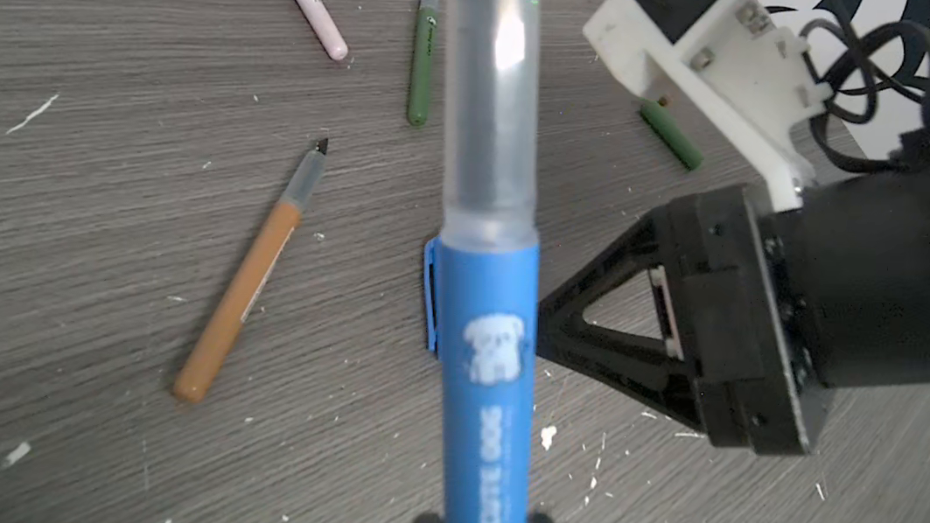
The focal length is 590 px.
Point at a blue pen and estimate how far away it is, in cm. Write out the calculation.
Pixel: (487, 238)
Endpoints: (436, 276), (537, 276)
Size in pixels = 537 - 436 = 101 px
Physical size: about 1.1 cm
Distance from the camera = focal length * physical size / size in pixels = 590 * 1.1 / 101 = 6.4 cm
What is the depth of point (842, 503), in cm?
33.9
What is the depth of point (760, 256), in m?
0.145
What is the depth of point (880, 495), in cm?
35.9
